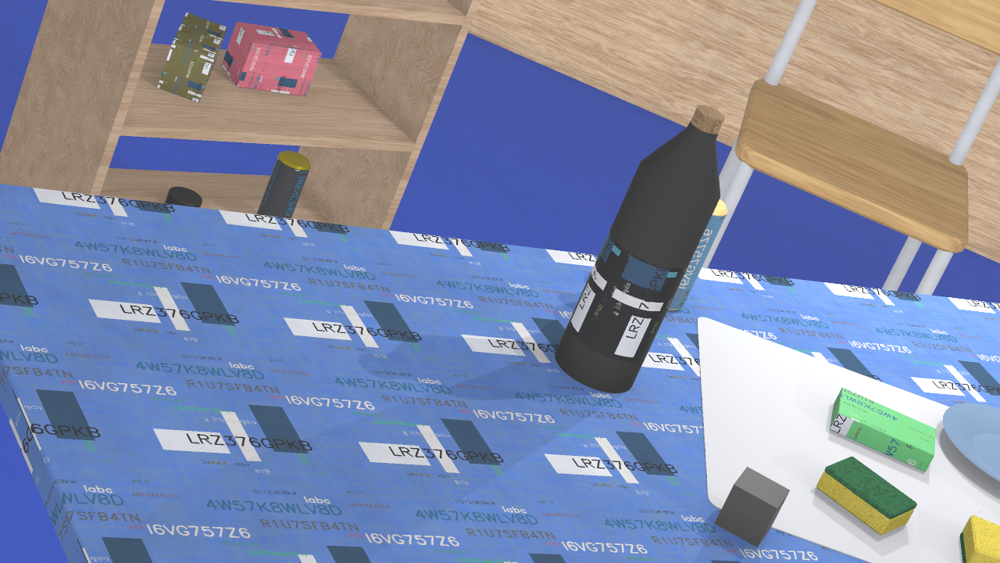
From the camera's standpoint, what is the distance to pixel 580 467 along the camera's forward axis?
229.9 cm

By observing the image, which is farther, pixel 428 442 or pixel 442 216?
pixel 442 216

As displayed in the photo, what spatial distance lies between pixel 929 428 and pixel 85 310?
955 millimetres

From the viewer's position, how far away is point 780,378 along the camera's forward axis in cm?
263.5

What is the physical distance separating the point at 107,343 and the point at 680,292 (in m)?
0.752

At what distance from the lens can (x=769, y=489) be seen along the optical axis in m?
2.295

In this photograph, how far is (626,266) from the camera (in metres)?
2.393

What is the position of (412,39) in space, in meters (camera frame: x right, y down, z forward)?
(-0.135, -0.371, 3.651)

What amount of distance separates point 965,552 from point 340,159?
1620 mm

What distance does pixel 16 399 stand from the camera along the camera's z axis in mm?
2044

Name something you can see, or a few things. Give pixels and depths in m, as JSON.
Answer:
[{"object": "bottle", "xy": [644, 258], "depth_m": 2.384}, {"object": "cube", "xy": [751, 507], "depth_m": 2.279}]

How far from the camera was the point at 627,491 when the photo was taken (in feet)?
7.521

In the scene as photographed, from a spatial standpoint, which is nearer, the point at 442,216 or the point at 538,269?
the point at 538,269

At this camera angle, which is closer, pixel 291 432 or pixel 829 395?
pixel 291 432

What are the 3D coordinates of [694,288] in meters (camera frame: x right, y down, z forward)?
(0.227, 0.008, 2.763)

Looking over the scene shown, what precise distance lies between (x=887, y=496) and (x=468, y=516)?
506 millimetres

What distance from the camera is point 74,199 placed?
238.9 centimetres

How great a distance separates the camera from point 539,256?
8.790ft
